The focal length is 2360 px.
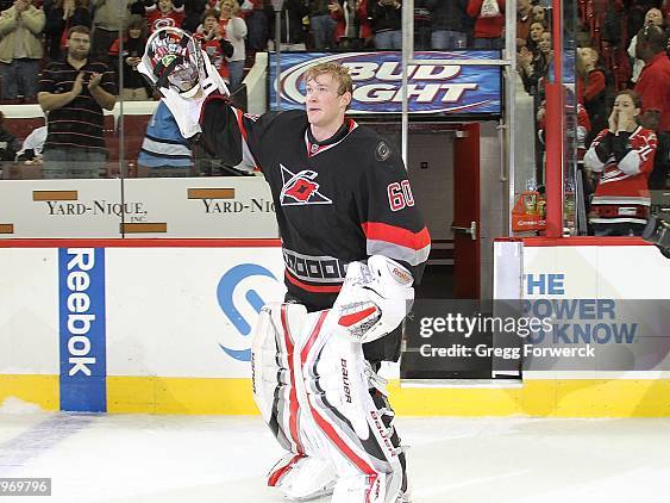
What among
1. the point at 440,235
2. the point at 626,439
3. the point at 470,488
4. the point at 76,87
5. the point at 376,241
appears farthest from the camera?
the point at 440,235

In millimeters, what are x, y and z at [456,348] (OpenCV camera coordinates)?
(534, 426, 10366)

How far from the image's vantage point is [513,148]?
11.1m

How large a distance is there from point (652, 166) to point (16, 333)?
2.88 m

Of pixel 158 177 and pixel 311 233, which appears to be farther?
pixel 158 177

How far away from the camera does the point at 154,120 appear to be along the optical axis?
1067cm

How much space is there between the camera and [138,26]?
1112 cm

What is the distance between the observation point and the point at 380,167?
6781mm

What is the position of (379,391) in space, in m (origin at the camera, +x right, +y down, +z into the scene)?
(0.13, 0.42, 7.05)

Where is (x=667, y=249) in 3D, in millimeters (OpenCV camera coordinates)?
(973, -5, 6912)

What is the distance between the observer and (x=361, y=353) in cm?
681

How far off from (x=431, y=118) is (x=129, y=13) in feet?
9.02

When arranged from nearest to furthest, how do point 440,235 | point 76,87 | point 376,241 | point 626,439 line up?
point 376,241
point 626,439
point 76,87
point 440,235

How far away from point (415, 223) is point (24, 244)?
13.2ft

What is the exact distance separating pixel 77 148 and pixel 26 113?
64cm

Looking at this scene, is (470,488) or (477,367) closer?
(470,488)

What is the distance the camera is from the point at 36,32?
1236cm

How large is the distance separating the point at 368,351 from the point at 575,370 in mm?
3213

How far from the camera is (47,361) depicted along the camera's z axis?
10.3 metres

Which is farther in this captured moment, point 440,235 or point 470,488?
point 440,235

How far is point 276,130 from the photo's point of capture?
23.9ft

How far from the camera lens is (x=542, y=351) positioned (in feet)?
33.3

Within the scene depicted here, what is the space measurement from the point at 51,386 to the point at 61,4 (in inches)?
106
